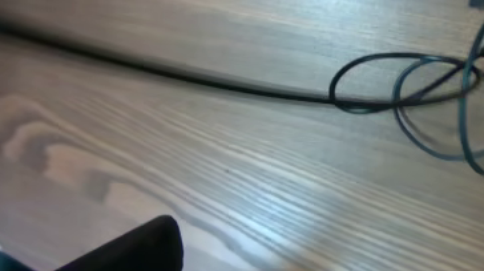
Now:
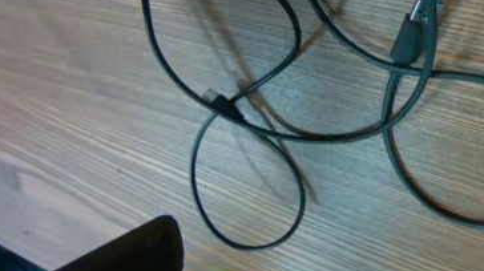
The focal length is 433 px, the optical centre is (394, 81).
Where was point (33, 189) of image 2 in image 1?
[121, 199]
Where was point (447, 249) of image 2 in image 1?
out of view
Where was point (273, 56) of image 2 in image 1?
[402, 69]
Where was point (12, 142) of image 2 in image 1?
[122, 150]
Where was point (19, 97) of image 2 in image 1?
[155, 107]
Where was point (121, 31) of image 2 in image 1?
[282, 52]
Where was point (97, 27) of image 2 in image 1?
[262, 49]
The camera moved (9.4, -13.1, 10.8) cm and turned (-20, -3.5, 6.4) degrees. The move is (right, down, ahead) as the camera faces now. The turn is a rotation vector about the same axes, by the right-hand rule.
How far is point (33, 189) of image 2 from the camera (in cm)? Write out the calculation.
Match in image 1: (121, 199)
Lens distortion: small
With the camera's turn undone = (121, 199) rotated by (20, 3.5, -6.4) degrees = (172, 70)
Disparity in x = 172 − 33 = 139 px
Pixels from centre = 172 − 394 = -222 px
Depth = (focal length × move right − pixels from centre × move ahead) / disparity = (433 × 9.4 − (-222) × 10.8) / 139 = (4070.2 − (-2397.6)) / 139 = 6467.8 / 139 = 46.5 cm
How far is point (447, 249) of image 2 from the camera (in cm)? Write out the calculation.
Match in image 1: out of view, so can't triangulate
Depth ≈ 26.4 cm
